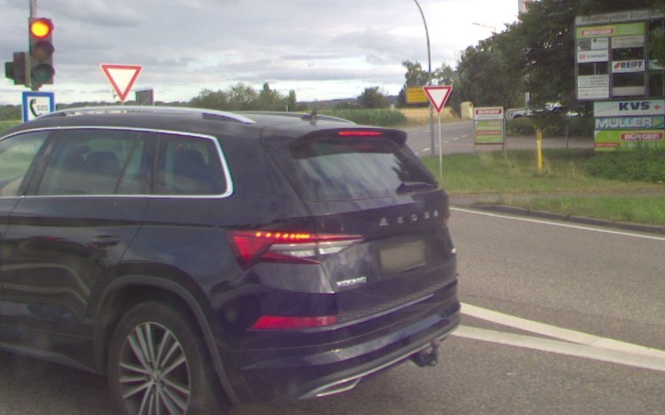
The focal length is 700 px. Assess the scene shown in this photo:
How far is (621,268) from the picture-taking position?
7954 mm

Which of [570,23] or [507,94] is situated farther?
[507,94]

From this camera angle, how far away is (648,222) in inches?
437

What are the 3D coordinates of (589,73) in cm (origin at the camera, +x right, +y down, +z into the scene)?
(1015, -506, 2659)

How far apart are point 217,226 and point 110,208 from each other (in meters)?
0.72

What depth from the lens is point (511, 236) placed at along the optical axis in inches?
415

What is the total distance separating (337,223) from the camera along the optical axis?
10.6 feet

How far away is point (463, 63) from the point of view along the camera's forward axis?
179 ft

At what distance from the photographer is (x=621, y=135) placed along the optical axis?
24505 mm

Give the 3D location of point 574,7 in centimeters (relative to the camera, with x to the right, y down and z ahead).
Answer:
(960, -760, 2647)

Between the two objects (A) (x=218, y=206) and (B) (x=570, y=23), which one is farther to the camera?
(B) (x=570, y=23)

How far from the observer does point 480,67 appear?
53.1 meters

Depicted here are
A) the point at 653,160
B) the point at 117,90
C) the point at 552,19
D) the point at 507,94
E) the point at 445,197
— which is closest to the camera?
the point at 445,197

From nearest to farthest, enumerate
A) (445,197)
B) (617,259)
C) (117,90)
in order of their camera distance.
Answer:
1. (445,197)
2. (617,259)
3. (117,90)

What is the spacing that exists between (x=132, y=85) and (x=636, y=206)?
10.2 metres

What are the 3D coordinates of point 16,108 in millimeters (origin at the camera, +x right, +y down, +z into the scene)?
(-5489, -1697, 12699)

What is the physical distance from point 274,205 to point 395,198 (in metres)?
0.70

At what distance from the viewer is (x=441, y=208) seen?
3.88 m

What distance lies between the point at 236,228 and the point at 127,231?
24.9 inches

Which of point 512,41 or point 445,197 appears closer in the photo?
point 445,197

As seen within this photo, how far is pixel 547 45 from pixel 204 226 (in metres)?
25.1

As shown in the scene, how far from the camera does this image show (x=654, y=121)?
23772 mm

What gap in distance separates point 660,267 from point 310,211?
20.6 ft
